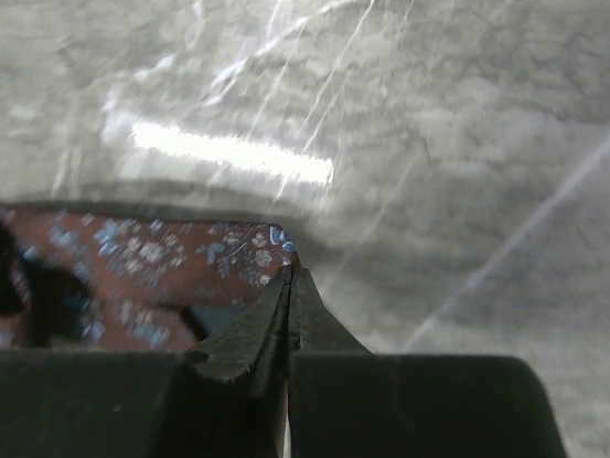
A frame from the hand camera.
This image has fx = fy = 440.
Between the spot at (39,202) and the spot at (242,76), the one lying at greater depth is the spot at (39,202).
The spot at (41,285) lies at roughly 19.4 centimeters from the camera.
The spot at (590,396) sits 15.8 centimeters from the camera.
The distance from the spot at (590,396) to the spot at (41,285) is 22.9 centimeters.
